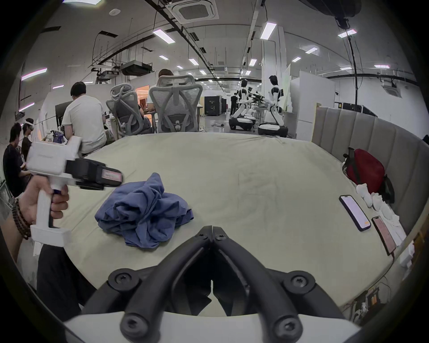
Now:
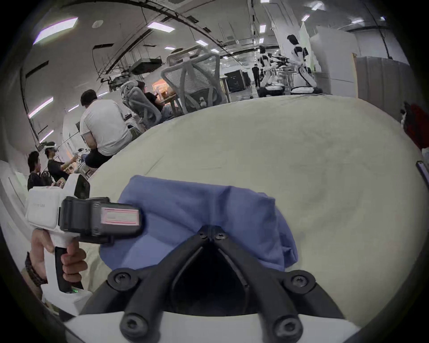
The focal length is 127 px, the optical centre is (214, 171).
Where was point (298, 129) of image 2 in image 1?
[235, 167]
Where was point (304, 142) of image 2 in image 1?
[234, 176]
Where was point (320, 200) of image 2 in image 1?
[226, 209]
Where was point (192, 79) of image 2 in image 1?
[174, 103]
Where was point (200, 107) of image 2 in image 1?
[174, 129]
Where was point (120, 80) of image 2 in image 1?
[108, 75]
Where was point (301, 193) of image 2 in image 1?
[216, 204]
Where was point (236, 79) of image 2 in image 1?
[213, 104]
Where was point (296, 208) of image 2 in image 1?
[211, 210]
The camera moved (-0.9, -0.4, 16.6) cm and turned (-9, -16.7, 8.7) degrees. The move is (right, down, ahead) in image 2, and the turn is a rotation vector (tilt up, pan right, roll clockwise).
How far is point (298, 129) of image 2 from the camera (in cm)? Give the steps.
In image 1: (235, 167)
Lens distortion: too large to triangulate
Depth ≈ 27.6 cm
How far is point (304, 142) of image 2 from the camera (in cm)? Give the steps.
In image 1: (234, 176)
Lens distortion: too large to triangulate
Depth ≈ 22.5 cm
